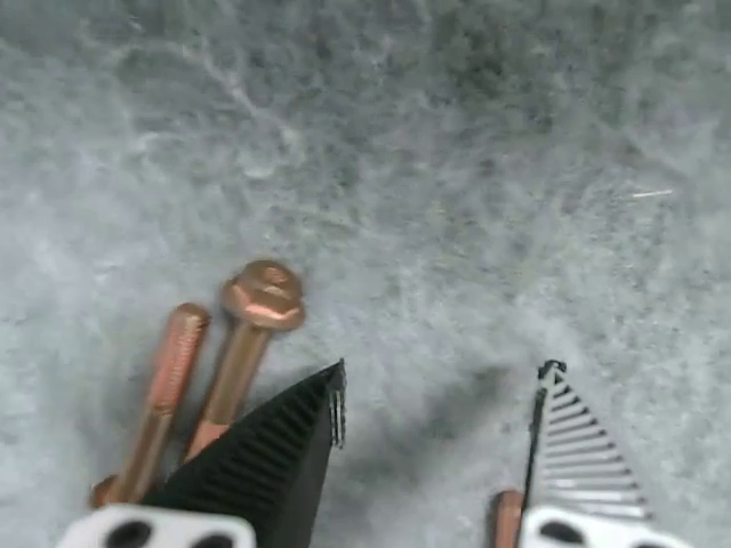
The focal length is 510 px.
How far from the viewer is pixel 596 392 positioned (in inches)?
5.66

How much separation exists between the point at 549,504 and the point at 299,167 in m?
0.085

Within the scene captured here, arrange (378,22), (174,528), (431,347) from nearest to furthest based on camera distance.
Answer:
(174,528), (378,22), (431,347)

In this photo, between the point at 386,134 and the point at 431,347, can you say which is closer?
the point at 386,134

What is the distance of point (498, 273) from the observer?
0.130 meters

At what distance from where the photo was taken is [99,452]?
0.161 meters

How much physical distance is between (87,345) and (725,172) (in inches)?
6.57

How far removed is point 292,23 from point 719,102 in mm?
92

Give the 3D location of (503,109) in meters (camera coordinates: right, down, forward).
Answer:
(0.030, -0.036, 0.113)

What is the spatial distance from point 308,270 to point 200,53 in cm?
5.5

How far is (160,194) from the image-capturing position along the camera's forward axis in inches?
4.90

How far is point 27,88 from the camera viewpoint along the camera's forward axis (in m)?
0.115

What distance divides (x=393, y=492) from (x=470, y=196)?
97 millimetres

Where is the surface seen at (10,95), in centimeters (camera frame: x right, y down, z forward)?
(-8.0, -4.0, 11.6)

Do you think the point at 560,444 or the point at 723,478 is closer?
the point at 560,444

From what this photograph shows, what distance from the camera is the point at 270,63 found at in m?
0.111

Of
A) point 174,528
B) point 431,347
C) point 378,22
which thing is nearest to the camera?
point 174,528

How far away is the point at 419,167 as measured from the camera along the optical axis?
119 mm

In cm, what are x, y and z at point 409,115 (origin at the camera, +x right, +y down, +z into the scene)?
(1.0, -3.5, 11.4)

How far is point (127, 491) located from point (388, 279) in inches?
4.00

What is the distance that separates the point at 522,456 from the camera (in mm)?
154

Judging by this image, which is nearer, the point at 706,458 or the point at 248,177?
the point at 248,177

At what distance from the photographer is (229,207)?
0.410ft
